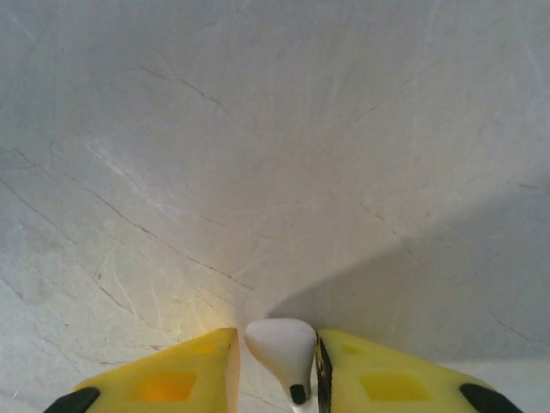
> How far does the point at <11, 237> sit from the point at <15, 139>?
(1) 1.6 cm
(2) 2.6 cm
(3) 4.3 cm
2
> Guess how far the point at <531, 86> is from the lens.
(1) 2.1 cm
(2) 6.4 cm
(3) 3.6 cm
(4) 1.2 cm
2
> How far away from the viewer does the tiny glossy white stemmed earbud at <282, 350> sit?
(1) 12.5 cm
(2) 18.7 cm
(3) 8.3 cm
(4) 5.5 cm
3
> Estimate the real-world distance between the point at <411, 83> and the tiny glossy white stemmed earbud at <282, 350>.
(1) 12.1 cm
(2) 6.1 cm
2
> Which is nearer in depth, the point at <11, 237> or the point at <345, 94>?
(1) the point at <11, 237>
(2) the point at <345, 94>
2
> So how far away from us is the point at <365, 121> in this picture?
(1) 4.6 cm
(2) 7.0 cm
2
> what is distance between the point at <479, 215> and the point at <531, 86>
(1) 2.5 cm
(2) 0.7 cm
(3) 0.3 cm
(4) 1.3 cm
1
